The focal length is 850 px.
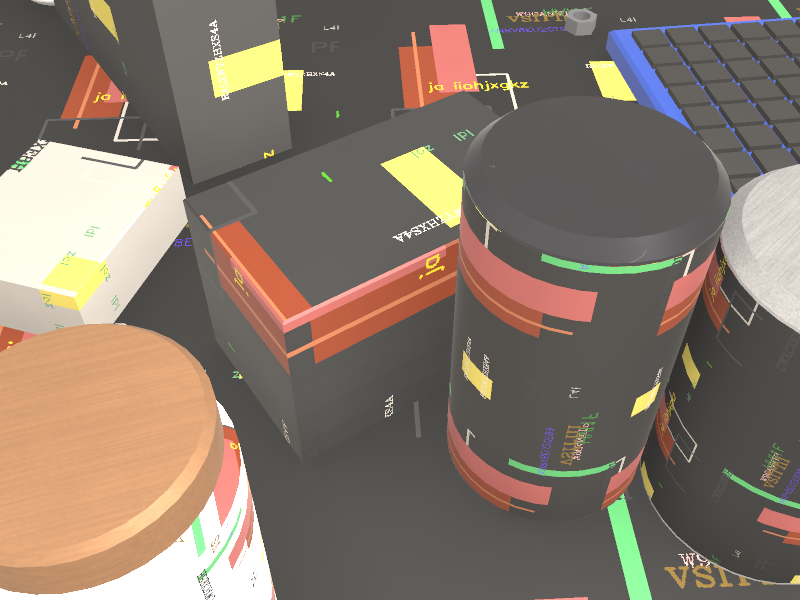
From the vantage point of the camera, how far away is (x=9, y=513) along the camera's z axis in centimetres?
15.8

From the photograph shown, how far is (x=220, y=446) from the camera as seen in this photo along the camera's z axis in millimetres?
180

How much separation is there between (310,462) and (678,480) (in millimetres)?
120

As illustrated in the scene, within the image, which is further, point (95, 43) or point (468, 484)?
point (95, 43)

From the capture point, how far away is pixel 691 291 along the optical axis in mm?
210

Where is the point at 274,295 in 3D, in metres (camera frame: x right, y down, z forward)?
(-0.037, -0.001, 0.248)

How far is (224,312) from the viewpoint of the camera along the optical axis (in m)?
0.297

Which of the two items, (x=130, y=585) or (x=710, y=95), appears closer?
(x=130, y=585)

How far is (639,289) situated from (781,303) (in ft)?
0.106

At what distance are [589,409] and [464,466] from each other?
6.2 centimetres

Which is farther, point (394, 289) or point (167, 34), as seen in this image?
point (167, 34)

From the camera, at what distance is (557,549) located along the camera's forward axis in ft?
0.885

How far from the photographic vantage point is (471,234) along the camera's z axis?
0.213 meters

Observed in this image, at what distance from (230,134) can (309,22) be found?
14.8 cm

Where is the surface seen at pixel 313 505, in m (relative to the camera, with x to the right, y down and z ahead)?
(-0.029, 0.068, 0.281)

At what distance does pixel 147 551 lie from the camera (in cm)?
16.3

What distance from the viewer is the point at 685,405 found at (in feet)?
0.794
